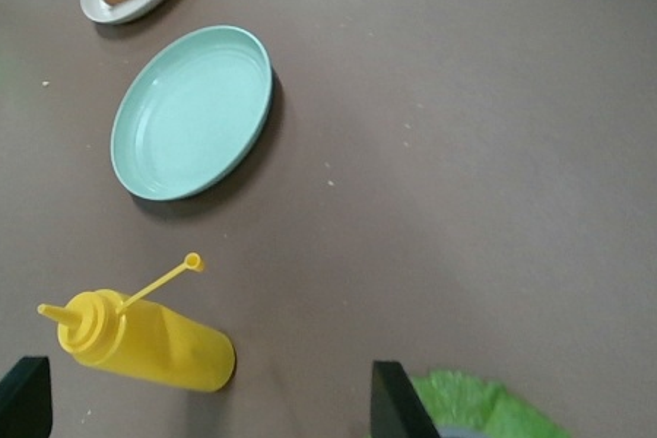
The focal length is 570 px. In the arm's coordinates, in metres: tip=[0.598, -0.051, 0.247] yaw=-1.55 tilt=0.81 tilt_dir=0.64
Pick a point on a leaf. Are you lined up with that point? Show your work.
Leaf: at (498, 422)
Where the gripper would land if it went straight down: (444, 429)
Offset right in the picture ≈ 0.035 m
Offset up in the picture ≈ 0.001 m
Picture right, in the arm's axes = (cos(yaw), sin(yaw)) = (cos(-1.55), sin(-1.55)) = (0.021, -1.000)
Picture up, in the arm's axes = (-sin(yaw), cos(yaw)) = (1.000, 0.021)
Move = offset right × picture right + offset up × picture up = 0.035 × (0.021, -1.000) + 0.001 × (1.000, 0.021) = (0.002, -0.035) m
Target = tip + move = (0.598, -0.051) + (0.002, -0.035) = (0.600, -0.086) m
Distance to move = √(0.002² + (-0.035)²) = 0.035 m
Lined up (within 0.02 m)? 0.035 ≥ 0.02, so no
